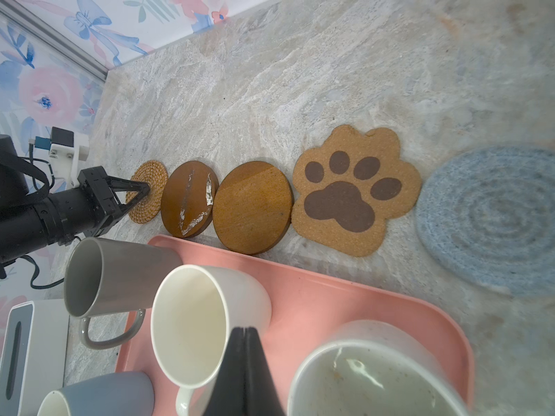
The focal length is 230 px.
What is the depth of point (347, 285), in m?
0.215
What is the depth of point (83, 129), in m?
0.655
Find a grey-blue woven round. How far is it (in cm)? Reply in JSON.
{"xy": [512, 220], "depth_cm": 16.8}
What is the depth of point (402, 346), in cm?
12.9
